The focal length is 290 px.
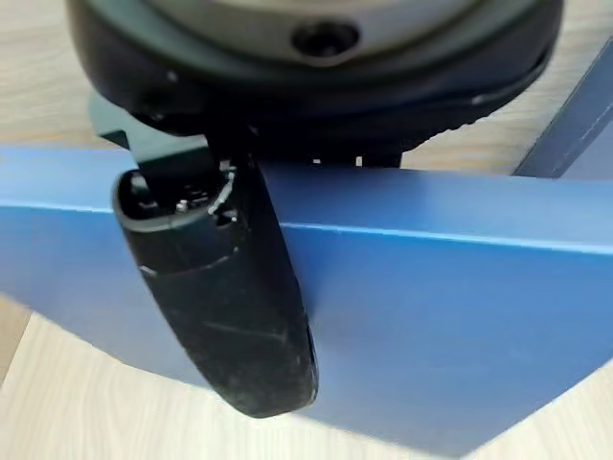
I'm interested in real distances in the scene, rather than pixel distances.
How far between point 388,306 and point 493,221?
0.127ft

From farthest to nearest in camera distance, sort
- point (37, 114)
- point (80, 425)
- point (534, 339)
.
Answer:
point (80, 425) → point (37, 114) → point (534, 339)

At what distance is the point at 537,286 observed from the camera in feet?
0.254

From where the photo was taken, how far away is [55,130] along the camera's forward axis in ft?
0.645

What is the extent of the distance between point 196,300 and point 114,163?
0.075 m

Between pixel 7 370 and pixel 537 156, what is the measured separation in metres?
0.578

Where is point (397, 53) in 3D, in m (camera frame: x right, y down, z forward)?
(0.014, -0.028, 0.043)

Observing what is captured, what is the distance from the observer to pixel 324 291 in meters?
0.092

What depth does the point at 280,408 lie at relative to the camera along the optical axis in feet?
0.328

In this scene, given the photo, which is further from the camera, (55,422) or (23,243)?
(55,422)

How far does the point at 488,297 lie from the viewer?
0.083 metres

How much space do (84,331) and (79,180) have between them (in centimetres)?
13.8

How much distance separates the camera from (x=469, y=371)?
11.6 centimetres

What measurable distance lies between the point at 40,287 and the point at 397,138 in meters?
0.191

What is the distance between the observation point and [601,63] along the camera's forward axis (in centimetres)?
14.5

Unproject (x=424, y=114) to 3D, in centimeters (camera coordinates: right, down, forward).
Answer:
(2.3, -2.4, 5.6)

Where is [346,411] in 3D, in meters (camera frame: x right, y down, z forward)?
(0.026, 0.111, 0.188)

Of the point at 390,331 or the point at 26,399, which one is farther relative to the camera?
the point at 26,399

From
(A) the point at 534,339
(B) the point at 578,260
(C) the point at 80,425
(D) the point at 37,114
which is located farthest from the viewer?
(C) the point at 80,425

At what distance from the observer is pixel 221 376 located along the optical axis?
0.086 meters

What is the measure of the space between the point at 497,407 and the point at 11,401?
479 millimetres

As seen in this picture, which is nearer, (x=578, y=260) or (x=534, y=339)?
(x=578, y=260)

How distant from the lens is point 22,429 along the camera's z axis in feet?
1.003
